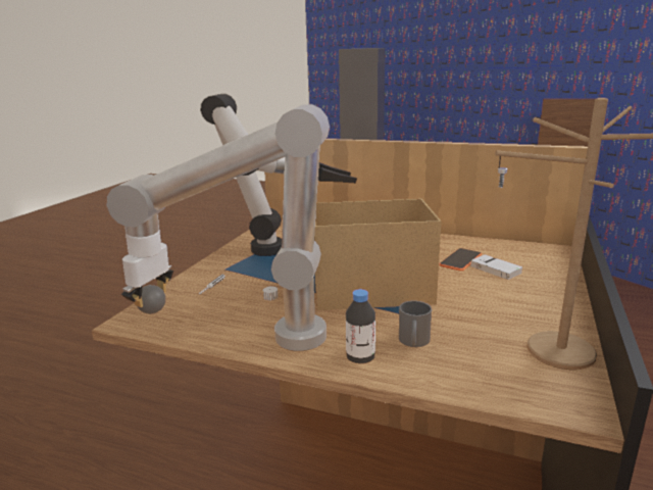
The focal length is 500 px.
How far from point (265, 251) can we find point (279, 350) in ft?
1.80

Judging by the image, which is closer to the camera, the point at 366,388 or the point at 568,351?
the point at 366,388

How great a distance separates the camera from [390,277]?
121.6 centimetres

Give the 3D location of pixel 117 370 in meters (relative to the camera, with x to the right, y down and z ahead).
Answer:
(-1.087, 0.651, 2.590)

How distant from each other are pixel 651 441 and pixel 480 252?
1236mm

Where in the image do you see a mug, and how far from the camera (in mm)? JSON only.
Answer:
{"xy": [414, 326], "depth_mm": 1028}

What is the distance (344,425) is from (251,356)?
1251 mm

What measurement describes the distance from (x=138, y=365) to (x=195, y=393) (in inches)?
17.15

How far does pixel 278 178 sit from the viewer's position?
1921mm

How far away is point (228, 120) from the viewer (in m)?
1.41

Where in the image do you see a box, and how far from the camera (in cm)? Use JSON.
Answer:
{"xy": [496, 266], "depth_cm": 141.0}

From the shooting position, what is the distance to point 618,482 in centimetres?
81.9

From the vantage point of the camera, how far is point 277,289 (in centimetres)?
130.9

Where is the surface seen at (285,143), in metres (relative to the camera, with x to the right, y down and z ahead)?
(-0.076, -0.188, 0.920)

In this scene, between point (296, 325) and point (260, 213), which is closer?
point (296, 325)

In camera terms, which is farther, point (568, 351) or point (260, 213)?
point (260, 213)

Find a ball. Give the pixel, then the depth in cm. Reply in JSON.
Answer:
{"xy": [152, 299], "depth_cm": 111.1}

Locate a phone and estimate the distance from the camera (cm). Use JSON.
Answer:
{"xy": [460, 259], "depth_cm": 149.8}

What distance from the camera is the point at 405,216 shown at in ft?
4.50

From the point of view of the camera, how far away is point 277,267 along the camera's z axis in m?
1.01

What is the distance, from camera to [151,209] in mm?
1002
